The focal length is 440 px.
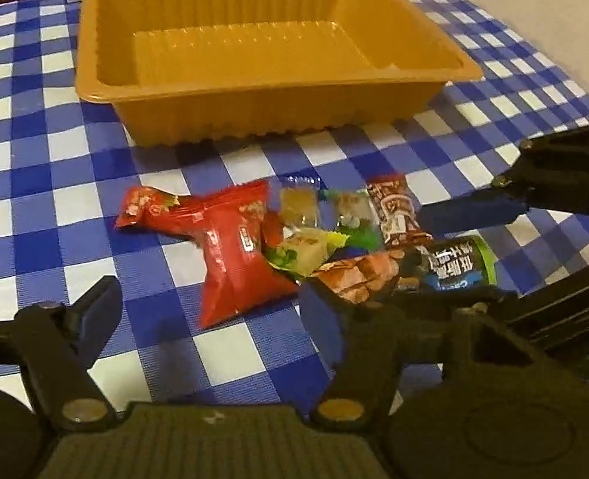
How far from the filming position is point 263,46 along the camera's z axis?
368mm

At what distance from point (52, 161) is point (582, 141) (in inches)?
12.21

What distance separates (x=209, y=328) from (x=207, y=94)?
0.123 metres

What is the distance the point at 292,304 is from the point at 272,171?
0.305 ft

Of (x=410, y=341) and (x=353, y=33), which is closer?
(x=410, y=341)

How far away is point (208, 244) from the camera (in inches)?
8.13

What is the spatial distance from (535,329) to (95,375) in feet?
0.612

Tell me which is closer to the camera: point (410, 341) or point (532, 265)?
point (410, 341)

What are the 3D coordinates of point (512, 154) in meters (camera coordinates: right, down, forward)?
(0.191, -0.065, 0.340)

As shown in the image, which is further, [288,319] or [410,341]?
[288,319]

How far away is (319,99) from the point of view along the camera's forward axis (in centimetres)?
27.1

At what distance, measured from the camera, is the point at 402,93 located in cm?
29.3

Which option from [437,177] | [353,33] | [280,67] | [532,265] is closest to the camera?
[532,265]

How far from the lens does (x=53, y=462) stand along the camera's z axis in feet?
0.155

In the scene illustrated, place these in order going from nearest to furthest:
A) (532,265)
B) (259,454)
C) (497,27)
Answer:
(259,454), (532,265), (497,27)

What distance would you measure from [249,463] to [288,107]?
0.804ft

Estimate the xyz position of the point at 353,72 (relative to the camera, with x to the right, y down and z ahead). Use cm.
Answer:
(3.9, -10.0, 25.4)

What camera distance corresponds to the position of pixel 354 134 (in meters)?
0.315

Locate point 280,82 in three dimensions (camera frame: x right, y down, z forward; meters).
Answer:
(-0.006, -0.086, 0.232)

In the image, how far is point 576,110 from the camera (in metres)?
0.418

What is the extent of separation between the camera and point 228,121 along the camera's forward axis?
0.878 feet

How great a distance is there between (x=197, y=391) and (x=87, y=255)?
0.095 meters

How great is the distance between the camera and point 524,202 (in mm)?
193
